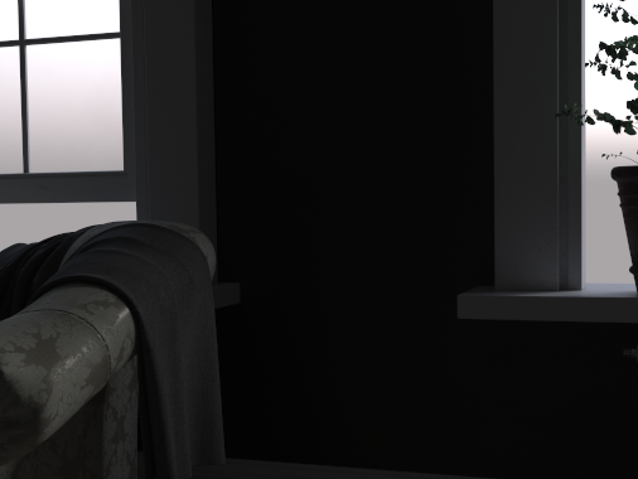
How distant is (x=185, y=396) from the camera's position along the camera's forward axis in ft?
8.26

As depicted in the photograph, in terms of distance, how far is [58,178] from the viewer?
378cm

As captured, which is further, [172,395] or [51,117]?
[51,117]

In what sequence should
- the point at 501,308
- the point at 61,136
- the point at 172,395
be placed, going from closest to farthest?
1. the point at 172,395
2. the point at 501,308
3. the point at 61,136

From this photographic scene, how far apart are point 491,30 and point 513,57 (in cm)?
19

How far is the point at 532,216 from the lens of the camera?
3.18 m

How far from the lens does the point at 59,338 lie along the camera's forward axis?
6.84 feet

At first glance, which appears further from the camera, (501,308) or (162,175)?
(162,175)

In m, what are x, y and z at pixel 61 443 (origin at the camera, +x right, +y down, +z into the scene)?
(-0.55, 0.43, 2.35)

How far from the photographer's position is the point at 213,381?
260 centimetres

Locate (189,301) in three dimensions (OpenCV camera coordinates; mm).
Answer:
(-291, 141, 2506)

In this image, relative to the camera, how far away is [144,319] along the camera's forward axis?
2263 millimetres

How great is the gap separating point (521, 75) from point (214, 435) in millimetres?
1356

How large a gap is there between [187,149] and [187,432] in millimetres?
1326

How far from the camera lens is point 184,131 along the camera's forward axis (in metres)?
3.53

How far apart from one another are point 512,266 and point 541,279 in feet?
0.29

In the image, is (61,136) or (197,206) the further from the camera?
(61,136)

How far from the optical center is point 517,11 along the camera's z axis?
3.17 meters

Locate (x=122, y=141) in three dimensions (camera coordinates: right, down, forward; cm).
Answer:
(-65, -32, 370)

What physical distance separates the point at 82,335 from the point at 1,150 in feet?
6.40

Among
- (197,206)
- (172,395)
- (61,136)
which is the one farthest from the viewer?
(61,136)

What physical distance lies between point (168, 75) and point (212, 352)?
1246 mm

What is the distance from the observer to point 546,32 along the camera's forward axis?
315cm
